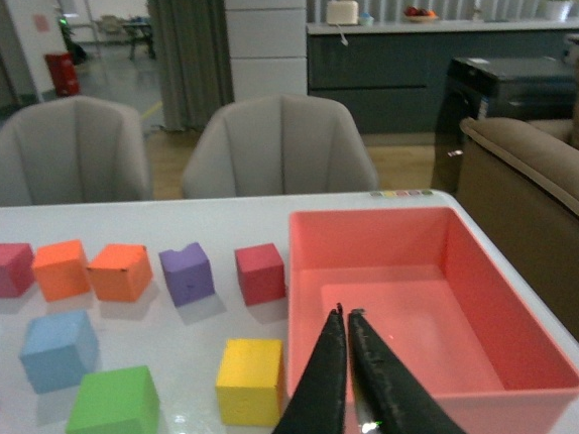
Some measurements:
Prompt: What distance separates the red bin seen at (538, 370) from pixel (123, 346) (inches)? Round it. Tell me briefly.
Response: Pixel (123, 346) lies at a distance from the red bin seen at (538, 370) of about 19 inches.

Prompt: is the red bin seen at (538, 370) further away than 30 inches from cam
Answer yes or no.
Response: No

Prompt: Estimate the real-world distance between pixel (359, 343) and pixel (502, 305). (in inches) Round it. Tell me briefly.
Response: The real-world distance between pixel (359, 343) and pixel (502, 305) is approximately 17 inches.

Prompt: How far away from the viewer does pixel (123, 346) sit (inches)? Round it. Tell me briefly.
Response: The camera sees pixel (123, 346) at a depth of 20 inches.

Prompt: Along the viewing direction, how far away is pixel (359, 343) (inches)? Round it. Tell me briefly.
Response: Seen from the camera, pixel (359, 343) lies at a depth of 3 inches.

